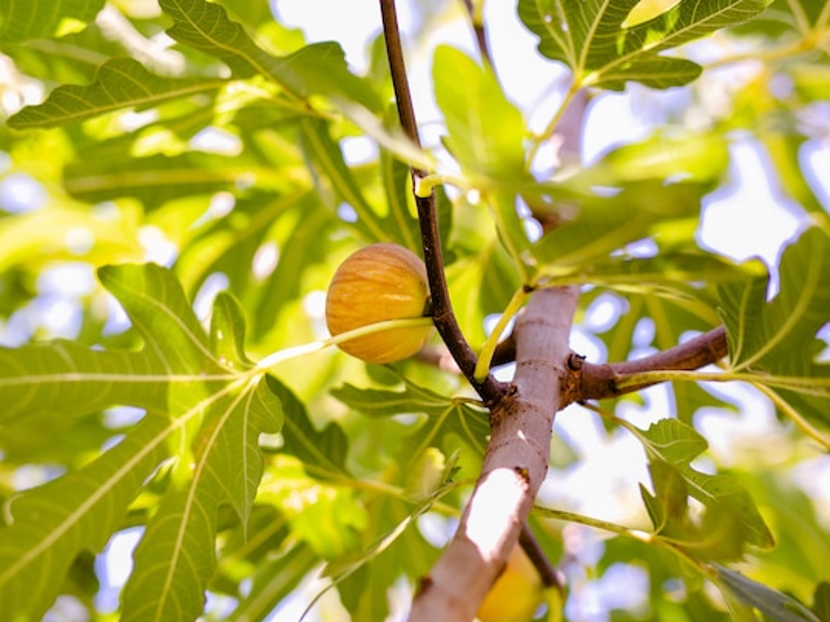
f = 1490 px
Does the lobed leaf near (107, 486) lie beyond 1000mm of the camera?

No

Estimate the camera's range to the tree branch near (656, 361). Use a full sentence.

The tree branch near (656, 361) sits 529mm from the camera.

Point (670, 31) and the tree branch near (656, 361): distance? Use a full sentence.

Taking depth into account, point (670, 31) and the tree branch near (656, 361) are 117mm apart.

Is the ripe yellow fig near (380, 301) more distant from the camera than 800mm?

No

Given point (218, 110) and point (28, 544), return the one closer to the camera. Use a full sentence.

From the camera's viewpoint, the closer of point (218, 110) and point (28, 544) is point (28, 544).

